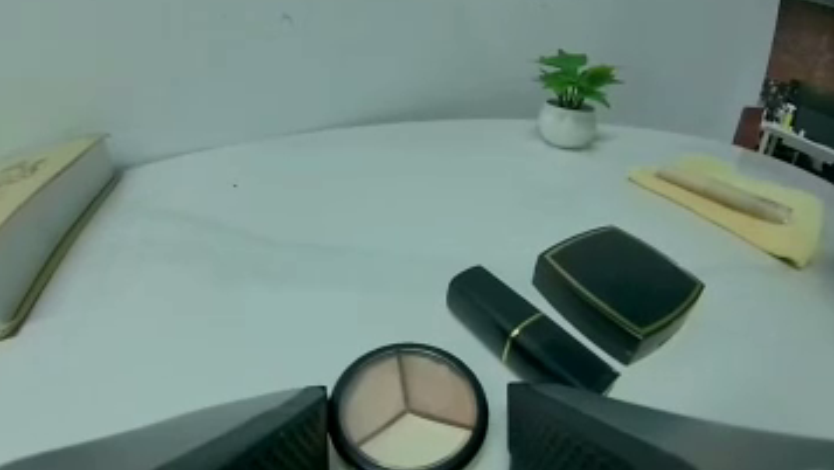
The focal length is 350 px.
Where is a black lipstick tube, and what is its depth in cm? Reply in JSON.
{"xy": [531, 330], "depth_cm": 12.3}
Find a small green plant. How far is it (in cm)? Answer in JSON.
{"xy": [571, 92], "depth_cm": 31.3}
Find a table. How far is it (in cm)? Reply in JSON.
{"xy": [269, 260], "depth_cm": 18.6}
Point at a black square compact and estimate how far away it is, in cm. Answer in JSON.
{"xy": [620, 286], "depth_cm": 14.4}
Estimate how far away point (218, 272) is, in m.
0.174
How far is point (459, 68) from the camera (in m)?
0.444
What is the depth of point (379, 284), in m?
0.173
